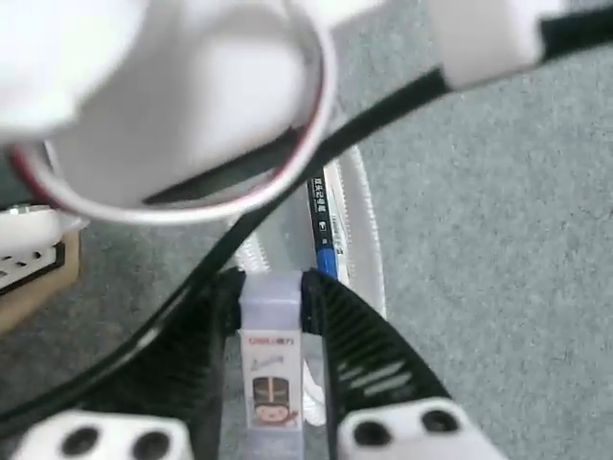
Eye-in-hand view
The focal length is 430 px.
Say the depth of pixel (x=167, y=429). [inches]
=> approx. 2.9 inches
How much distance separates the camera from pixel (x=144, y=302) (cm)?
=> approx. 29.6 centimetres
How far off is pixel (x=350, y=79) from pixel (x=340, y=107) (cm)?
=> approx. 2.8 centimetres
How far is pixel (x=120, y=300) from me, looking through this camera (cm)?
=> approx. 29.1 centimetres
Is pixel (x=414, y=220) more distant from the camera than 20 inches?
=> no
